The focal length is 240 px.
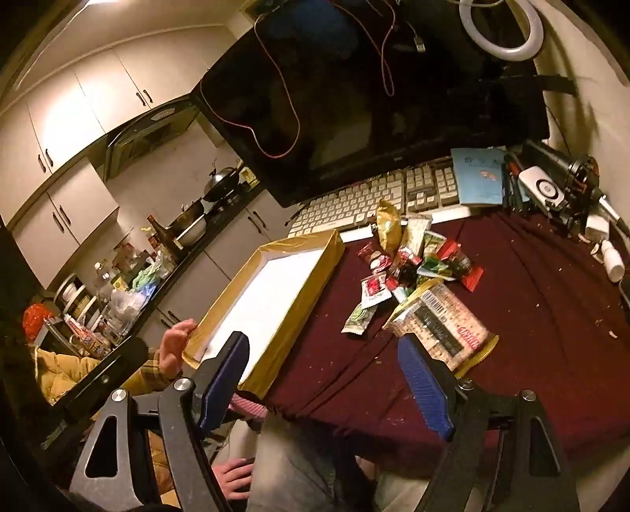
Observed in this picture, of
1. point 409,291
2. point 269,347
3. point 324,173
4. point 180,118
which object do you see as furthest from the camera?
point 180,118

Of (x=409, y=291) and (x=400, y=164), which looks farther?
(x=400, y=164)

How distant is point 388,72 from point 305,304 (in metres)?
0.409

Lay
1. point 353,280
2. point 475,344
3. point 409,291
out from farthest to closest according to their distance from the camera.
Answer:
point 353,280
point 409,291
point 475,344

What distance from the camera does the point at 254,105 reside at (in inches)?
16.05

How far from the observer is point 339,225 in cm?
44.5

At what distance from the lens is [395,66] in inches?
11.29

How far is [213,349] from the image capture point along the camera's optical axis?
0.394 meters

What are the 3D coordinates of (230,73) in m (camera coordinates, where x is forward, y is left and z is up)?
(0.348, 0.184, 0.396)

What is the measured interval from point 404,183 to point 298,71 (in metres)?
0.290

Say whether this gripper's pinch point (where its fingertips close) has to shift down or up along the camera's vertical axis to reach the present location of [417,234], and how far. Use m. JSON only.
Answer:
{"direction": "up", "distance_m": 0.080}

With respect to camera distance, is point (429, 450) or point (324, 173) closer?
point (429, 450)

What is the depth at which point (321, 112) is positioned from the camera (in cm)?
40.1

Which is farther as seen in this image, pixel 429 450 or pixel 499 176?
pixel 499 176

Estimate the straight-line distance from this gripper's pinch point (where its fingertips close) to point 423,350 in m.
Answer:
0.055

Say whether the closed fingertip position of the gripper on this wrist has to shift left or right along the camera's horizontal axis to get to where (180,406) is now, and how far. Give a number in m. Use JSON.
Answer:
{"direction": "left", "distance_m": 0.046}

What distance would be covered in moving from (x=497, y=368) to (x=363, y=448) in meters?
0.137

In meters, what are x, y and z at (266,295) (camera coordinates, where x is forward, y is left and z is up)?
(0.434, 0.099, -0.047)

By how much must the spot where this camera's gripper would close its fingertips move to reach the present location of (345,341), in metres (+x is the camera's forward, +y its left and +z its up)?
(0.145, -0.027, -0.048)

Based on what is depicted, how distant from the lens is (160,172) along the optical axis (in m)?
1.313

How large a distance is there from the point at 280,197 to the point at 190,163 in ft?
4.507

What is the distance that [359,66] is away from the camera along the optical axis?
304 millimetres

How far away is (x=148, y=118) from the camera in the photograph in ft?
3.087

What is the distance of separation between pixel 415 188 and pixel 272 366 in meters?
0.360

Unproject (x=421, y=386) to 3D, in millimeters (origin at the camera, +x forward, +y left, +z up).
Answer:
(84, -41, -48)

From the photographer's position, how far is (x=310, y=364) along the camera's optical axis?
0.896 ft

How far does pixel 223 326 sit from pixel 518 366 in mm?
459
